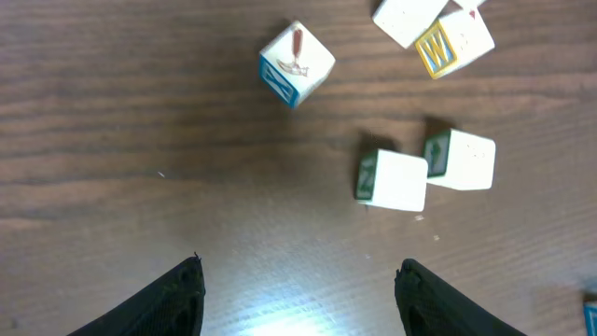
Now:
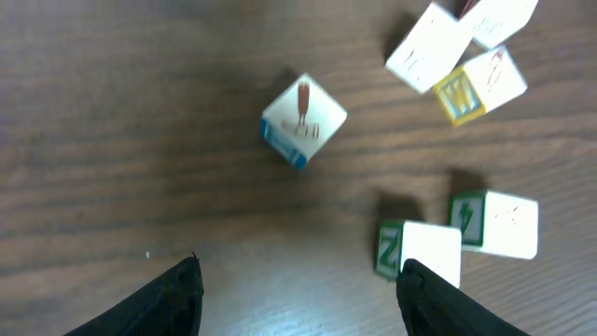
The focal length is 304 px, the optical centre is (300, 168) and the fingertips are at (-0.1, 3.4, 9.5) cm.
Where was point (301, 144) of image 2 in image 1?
[295, 83]
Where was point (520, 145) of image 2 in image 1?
[490, 98]
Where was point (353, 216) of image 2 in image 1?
[338, 151]
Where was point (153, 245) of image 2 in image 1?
[165, 168]
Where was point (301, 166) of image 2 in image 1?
[295, 104]
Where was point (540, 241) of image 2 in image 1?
[495, 176]
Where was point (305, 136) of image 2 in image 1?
[299, 76]
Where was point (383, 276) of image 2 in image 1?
[362, 203]
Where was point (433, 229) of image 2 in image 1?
[404, 158]
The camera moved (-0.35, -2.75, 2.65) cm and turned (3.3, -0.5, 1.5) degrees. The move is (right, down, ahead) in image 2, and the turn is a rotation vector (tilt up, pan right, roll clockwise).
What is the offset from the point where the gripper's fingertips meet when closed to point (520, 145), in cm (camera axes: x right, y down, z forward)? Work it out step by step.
Same point in image 1: (490, 98)
Lens distortion: small
Corrected for the turn = (490, 98) rotated by (-3.3, 0.5, -1.5) degrees = (490, 111)
Shift in y = 111 − 145 = -34 px
Pixels from centre = 111 − 168 = -57 px
Depth = (focal length × move down − pixels from centre × move ahead) ÷ shift = (304 × (-2.75) − (-57) × 2.65) ÷ (-34) = (-836 − (-151.05)) ÷ (-34) = -684.95 ÷ (-34) = 20.1 cm
Right of the camera ≈ 14.8 cm
Down from the camera ≈ -1.6 cm
Offset = (right, down, depth) − fingertips = (14.8, -1.6, 20.1) − (-0.1, 3.4, 9.5) = (14.9, -5.0, 10.6) cm
Between the fingers? no
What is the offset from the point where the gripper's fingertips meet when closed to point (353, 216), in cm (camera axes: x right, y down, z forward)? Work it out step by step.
Same point in image 1: (338, 151)
Lens distortion: small
Corrected for the turn = (338, 151) rotated by (-3.3, 0.5, -1.5) degrees = (340, 167)
Shift in y = 167 − 216 = -49 px
Pixels from centre = 167 − 168 = -1 px
Depth = (focal length × move down − pixels from centre × move ahead) ÷ shift = (304 × (-2.75) − (-1) × 2.65) ÷ (-49) = (-836 − (-2.65)) ÷ (-49) = -833.35 ÷ (-49) = 17.0 cm
Right of the camera = (x − centre x) × depth ÷ focal length = (353 − 300) × 17.0 ÷ 304 = 3.0 cm
Down from the camera = (y − centre y) × depth ÷ focal length = (216 − 168) × 17.0 ÷ 304 = 2.7 cm
Offset = (right, down, depth) − fingertips = (3.0, 2.7, 17.0) − (-0.1, 3.4, 9.5) = (3.1, -0.7, 7.5) cm
Between the fingers? no
